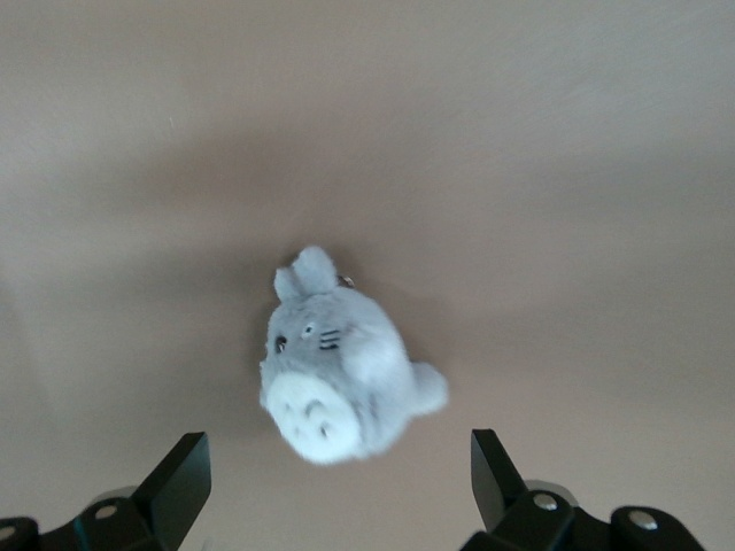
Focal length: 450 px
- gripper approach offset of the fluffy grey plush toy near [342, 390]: 28 millimetres
